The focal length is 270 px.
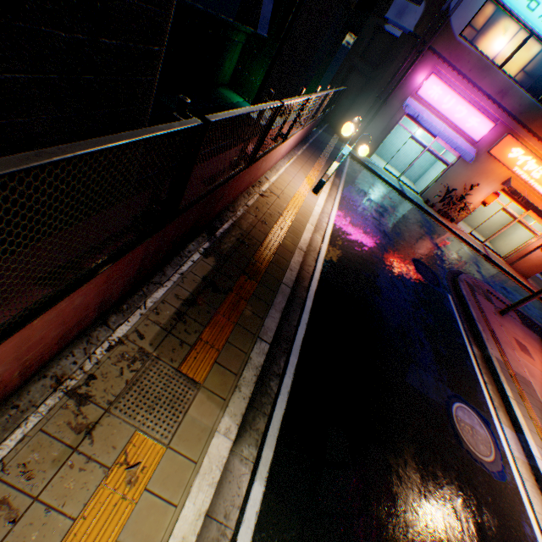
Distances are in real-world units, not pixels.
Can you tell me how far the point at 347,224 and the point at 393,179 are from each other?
35.3 feet

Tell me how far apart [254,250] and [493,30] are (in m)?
18.1

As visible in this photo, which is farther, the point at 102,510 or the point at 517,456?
the point at 517,456

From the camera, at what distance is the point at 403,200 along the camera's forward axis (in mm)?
16141

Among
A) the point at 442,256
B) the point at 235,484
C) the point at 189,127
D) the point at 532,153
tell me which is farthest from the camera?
the point at 532,153

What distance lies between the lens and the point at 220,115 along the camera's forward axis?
8.20 ft

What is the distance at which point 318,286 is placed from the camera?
599 centimetres

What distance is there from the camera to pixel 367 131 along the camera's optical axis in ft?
55.0

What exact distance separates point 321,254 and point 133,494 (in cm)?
576

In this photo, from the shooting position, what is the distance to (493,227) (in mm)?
20703

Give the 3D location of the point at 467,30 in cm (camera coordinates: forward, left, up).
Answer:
(1369, -990, 1217)

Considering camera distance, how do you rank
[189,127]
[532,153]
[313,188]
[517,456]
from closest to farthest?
1. [189,127]
2. [517,456]
3. [313,188]
4. [532,153]

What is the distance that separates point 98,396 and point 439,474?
512cm

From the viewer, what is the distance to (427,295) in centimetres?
878

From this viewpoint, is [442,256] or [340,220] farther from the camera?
[442,256]

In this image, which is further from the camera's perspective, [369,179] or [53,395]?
[369,179]

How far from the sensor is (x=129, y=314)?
3.23 metres

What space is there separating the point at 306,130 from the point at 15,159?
11.5m

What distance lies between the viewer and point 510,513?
4.58 m

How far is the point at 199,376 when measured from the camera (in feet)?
10.5

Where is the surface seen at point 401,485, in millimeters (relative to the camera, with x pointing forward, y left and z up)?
(3875, -1871, -3070)

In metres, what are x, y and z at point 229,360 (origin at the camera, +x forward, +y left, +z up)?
(3.53, 0.53, -1.16)

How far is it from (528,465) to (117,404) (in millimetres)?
7963
